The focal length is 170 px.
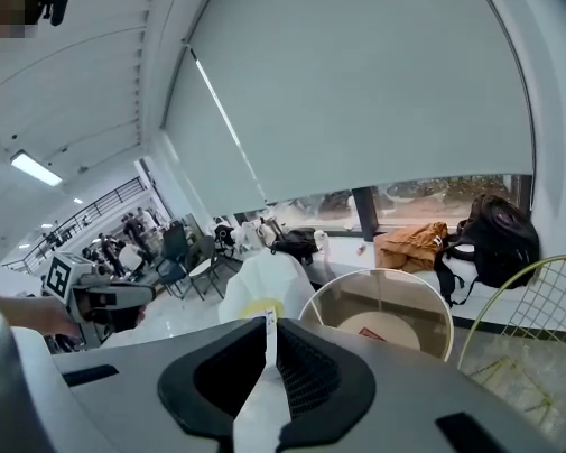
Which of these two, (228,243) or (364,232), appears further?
(228,243)

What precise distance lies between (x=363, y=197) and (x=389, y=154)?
31.2cm

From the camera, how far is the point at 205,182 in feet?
7.240

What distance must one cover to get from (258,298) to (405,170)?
1278mm

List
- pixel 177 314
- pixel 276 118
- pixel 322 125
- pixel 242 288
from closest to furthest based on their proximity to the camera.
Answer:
pixel 322 125, pixel 276 118, pixel 242 288, pixel 177 314

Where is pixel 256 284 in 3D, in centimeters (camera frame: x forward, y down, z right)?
(128.7, 46.2, -21.2)

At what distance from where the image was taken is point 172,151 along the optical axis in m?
2.472

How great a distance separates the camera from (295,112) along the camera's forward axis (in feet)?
2.925

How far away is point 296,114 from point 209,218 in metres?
2.511

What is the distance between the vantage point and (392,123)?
616mm

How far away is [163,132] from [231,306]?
120.02 inches

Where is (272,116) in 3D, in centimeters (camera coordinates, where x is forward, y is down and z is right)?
(100.1, -72.3, -5.7)

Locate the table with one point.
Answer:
(438, 323)

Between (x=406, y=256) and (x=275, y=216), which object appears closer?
(x=406, y=256)

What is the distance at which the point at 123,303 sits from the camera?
0.561ft

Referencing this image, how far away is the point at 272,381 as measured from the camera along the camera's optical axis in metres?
0.780

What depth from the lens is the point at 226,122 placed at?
1.312 metres

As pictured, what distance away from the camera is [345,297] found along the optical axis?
2.820 ft
